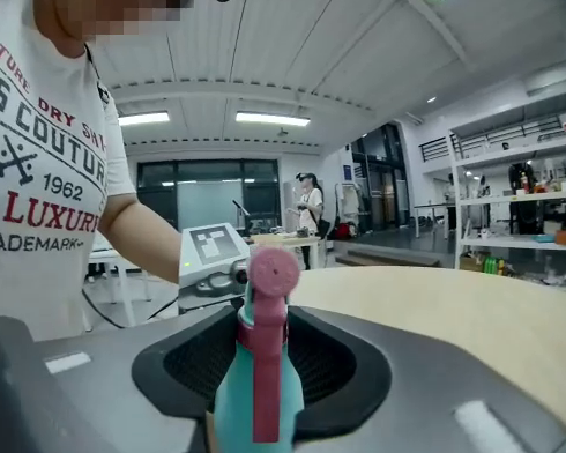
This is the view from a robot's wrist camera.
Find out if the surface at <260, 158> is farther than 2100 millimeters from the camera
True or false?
true
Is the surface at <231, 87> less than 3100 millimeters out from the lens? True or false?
true
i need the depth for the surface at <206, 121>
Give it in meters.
2.71 meters
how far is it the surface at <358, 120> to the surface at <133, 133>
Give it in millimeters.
4456 millimeters
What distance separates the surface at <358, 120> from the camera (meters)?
3.02 meters
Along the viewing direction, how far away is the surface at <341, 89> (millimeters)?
2214 millimeters
